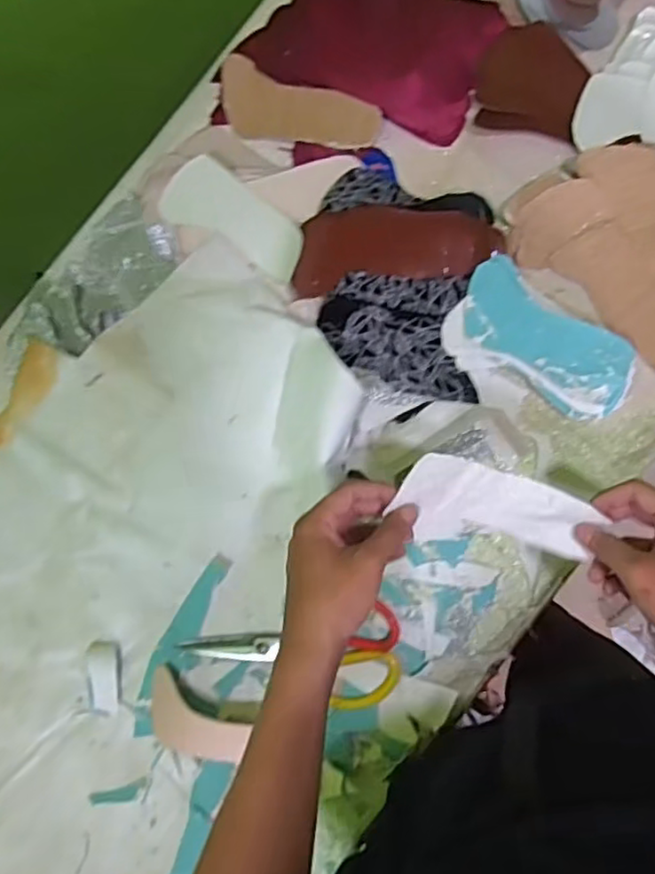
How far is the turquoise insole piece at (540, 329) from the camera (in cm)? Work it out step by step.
Opposite edges: (461, 303), (633, 376)
Physical size ~ 17.7 cm
Apparent size = sqrt((633 - 461)**2 + (376 - 303)**2) = 187 px
Focal length ~ 650 px
Distance = focal length * physical size / apparent size = 650 * 17.7 / 187 = 61.5 cm
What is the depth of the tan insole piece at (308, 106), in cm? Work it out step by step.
Opposite edges: (219, 83), (374, 141)
Physical size ~ 16.8 cm
Apparent size = sqrt((374 - 219)**2 + (141 - 83)**2) = 165 px
Distance = focal length * physical size / apparent size = 650 * 16.8 / 165 = 66.2 cm
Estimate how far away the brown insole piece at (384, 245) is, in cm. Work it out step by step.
Opposite edges: (292, 274), (503, 241)
Physical size ~ 20.2 cm
Apparent size = sqrt((503 - 292)**2 + (274 - 241)**2) = 214 px
Distance = focal length * physical size / apparent size = 650 * 20.2 / 214 = 61.4 cm
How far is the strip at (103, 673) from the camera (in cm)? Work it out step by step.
Opposite edges: (103, 640), (103, 713)
Physical size ~ 7.1 cm
Apparent size = 713 - 640 = 73 px
Distance = focal length * physical size / apparent size = 650 * 7.1 / 73 = 63.2 cm
